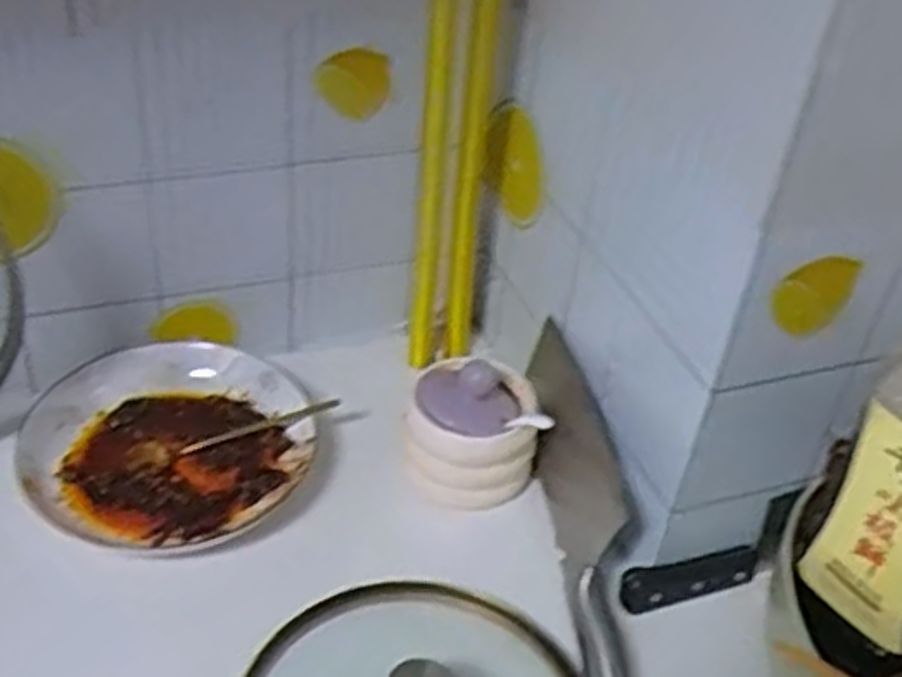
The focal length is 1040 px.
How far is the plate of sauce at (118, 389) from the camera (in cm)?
72.9
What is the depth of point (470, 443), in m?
0.68
